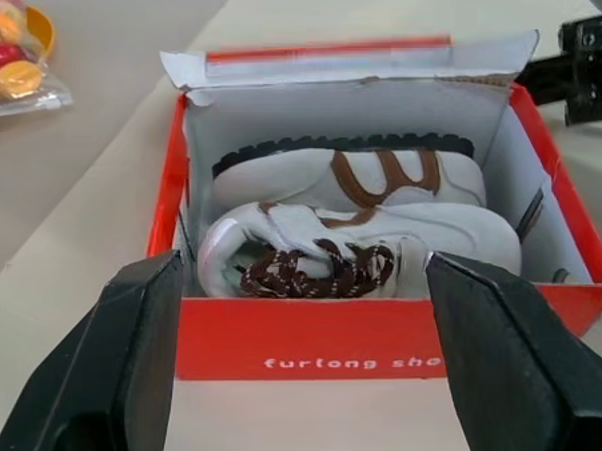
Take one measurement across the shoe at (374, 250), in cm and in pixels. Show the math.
Actual size ≈ 14.0 cm
Endpoints: (199, 250), (519, 250)
Size in pixels = 519 − 199 = 320 px
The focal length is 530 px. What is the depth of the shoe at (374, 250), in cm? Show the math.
Depth = focal length × actual size ÷ size in pixels = 530 × 14.0 ÷ 320 = 23.2 cm
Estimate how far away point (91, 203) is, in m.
0.35
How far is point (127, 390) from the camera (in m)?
0.06
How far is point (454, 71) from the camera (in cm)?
27.5
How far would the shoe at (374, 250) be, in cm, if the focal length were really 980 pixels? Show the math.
Depth = focal length × actual size ÷ size in pixels = 980 × 14.0 ÷ 320 = 42.9 cm
